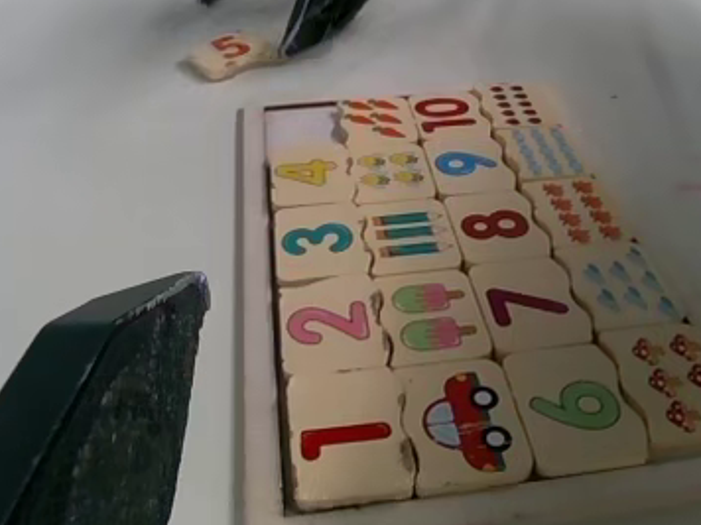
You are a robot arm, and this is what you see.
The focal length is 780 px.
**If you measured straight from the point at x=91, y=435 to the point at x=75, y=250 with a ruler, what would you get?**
7.3 in

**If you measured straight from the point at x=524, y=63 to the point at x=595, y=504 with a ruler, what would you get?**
8.7 in

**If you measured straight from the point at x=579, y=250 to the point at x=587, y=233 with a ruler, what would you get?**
0.4 in

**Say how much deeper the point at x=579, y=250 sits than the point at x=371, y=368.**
1.3 in

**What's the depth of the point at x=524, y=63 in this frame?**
13.3 in

